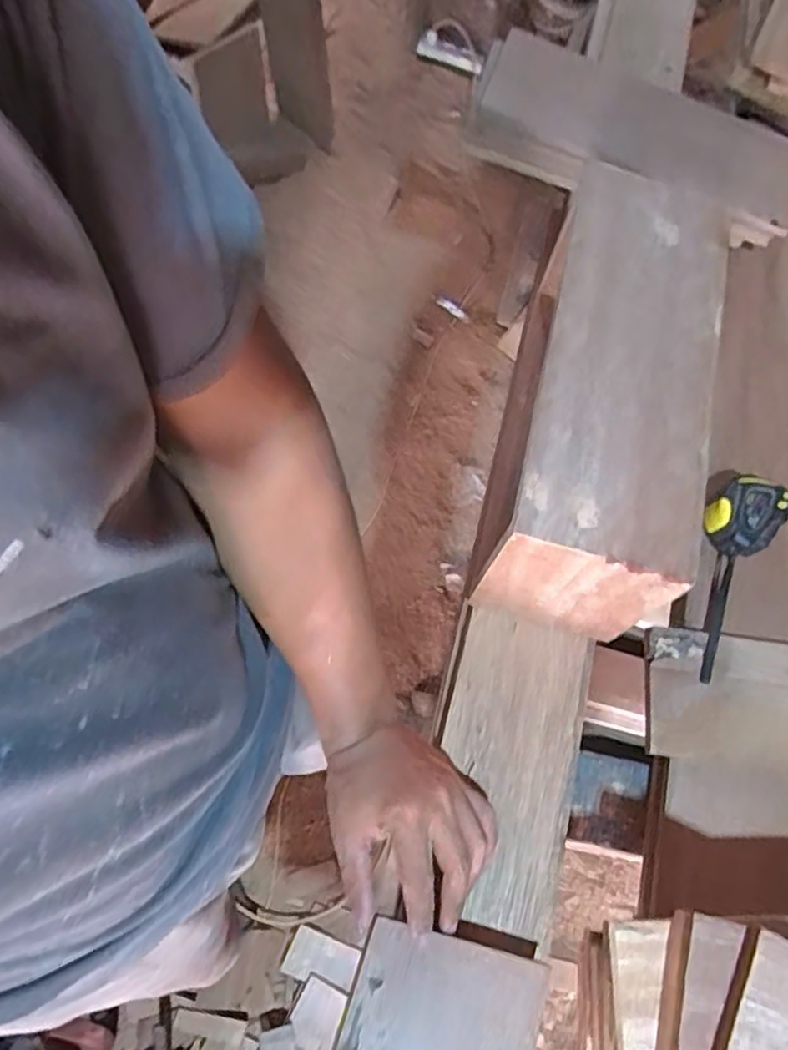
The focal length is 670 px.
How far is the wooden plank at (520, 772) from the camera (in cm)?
54.2
